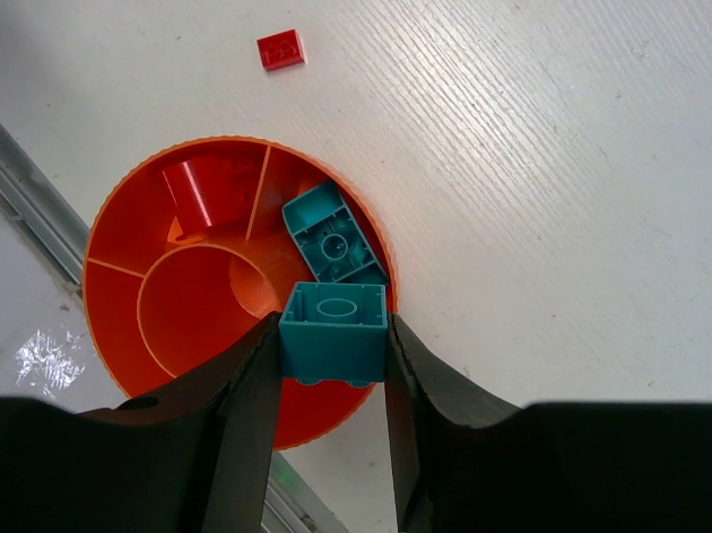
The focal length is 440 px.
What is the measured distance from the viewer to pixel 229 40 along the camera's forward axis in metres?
0.272

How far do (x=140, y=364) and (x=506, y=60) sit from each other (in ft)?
0.864

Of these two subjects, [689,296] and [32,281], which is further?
[32,281]

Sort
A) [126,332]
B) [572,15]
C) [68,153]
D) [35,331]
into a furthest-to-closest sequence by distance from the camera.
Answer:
[35,331] → [68,153] → [572,15] → [126,332]

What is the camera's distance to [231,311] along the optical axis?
261 mm

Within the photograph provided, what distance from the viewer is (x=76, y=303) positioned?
310mm

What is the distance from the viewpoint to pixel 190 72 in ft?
0.911

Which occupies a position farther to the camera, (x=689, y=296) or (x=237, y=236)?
(x=689, y=296)

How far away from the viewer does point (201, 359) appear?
0.206 metres

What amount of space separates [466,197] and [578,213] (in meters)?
0.067

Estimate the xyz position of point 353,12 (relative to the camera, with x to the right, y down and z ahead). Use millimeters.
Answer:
(-2, -149, 261)

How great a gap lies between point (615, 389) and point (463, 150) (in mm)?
180

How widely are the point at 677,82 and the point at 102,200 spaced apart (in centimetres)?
36.2

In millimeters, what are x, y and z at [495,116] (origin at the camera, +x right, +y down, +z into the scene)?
(82, -88, 262)

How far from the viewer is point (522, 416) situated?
38 millimetres

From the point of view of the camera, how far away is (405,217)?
10.93 inches

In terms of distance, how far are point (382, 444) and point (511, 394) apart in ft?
0.308

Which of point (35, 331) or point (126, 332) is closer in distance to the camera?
point (126, 332)

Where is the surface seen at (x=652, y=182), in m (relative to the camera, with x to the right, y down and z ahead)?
(0.174, -0.049, 0.258)

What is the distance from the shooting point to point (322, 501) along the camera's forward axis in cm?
32.1

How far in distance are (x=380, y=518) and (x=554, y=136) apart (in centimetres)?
28.3

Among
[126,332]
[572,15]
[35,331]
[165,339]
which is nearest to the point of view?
[165,339]

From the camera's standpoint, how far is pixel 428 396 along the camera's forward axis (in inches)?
3.06
